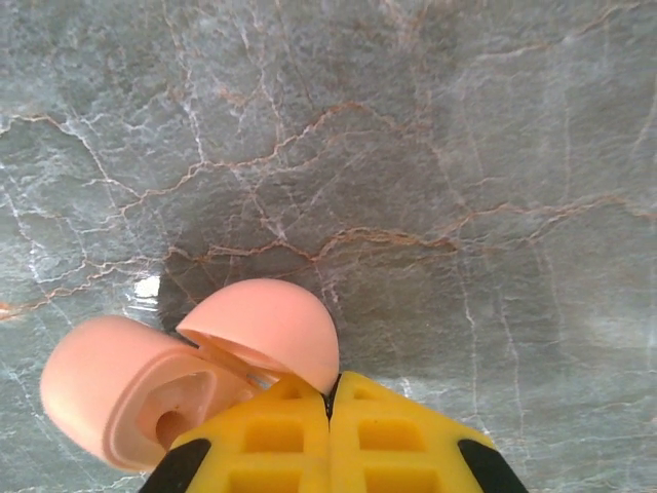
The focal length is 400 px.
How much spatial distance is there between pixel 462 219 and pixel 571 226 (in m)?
0.02

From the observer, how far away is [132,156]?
8.5 centimetres

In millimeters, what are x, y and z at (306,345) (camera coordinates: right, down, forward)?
(-5, 18, 71)

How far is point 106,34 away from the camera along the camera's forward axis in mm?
77

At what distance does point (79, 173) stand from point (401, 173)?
0.07m

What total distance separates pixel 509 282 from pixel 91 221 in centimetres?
9.6

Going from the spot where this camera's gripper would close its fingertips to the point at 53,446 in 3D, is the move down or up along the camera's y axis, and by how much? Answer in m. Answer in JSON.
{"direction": "down", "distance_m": 0.027}

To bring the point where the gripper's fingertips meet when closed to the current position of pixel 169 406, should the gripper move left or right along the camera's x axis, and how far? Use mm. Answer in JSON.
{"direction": "left", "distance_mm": 31}

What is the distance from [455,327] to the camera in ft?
0.31

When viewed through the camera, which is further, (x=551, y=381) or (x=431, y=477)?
(x=551, y=381)

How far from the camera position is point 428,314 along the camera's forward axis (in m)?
0.09

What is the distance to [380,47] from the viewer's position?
0.07 m

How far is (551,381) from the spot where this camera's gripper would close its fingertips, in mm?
53

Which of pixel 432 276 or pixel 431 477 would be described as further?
pixel 432 276

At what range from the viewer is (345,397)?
0.08 metres

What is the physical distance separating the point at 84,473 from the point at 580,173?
0.16 metres

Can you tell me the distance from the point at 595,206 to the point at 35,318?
0.14 m

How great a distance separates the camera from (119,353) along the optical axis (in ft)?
0.22

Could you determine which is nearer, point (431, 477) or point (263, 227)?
point (431, 477)

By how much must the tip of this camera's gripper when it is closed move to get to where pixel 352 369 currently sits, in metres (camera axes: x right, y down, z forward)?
(0.005, -0.004, 0.007)

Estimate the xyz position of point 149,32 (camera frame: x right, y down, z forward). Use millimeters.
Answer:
(-35, -40, 76)

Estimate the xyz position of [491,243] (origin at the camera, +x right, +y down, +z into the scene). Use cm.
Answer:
(3.4, 0.0, 8.5)

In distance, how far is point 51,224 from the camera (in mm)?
93

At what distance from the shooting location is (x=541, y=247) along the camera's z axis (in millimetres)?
84

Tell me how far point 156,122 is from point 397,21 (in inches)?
2.02
